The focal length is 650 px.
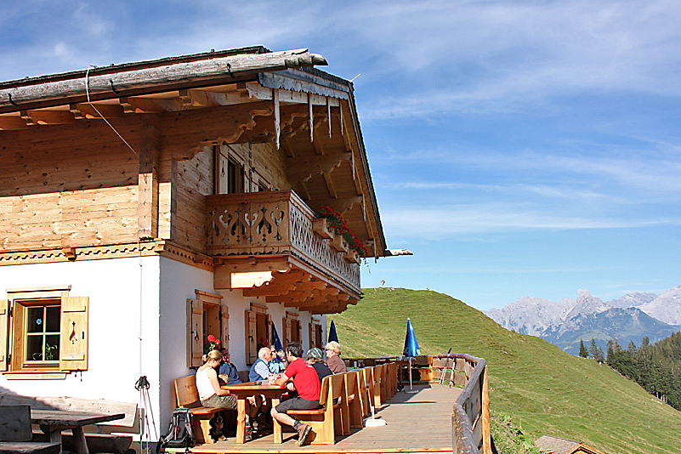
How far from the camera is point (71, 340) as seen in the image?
33.6 feet

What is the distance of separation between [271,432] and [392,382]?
7269mm

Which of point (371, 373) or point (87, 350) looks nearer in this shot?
point (87, 350)

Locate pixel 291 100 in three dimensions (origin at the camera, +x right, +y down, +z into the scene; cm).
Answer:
(-83, -212, 1094)

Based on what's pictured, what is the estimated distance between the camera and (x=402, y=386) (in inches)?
806

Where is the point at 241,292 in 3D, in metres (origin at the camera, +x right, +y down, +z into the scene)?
(-2.12, 1.40, 14.01)

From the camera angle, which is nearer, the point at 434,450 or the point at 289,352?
the point at 434,450

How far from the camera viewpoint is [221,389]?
10.4 meters

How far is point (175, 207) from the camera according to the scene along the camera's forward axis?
1064 cm

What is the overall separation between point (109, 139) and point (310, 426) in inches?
223

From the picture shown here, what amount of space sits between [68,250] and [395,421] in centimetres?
636

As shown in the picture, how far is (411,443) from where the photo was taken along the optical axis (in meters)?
9.31

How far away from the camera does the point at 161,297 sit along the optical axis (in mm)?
10116

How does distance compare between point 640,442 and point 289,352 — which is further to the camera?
point 640,442

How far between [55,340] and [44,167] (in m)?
2.92

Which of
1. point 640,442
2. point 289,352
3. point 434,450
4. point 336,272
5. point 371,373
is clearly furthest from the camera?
point 640,442

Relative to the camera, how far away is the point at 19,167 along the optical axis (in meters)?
11.2

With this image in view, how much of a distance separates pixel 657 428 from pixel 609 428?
39.7 ft

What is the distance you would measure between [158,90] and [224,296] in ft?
16.4

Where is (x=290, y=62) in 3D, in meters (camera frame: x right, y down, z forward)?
(-0.66, -2.18, 8.64)

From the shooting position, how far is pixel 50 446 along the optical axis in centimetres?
646

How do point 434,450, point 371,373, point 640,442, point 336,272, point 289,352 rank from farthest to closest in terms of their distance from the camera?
point 640,442, point 336,272, point 371,373, point 289,352, point 434,450

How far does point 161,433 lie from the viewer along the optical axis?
9.89 m
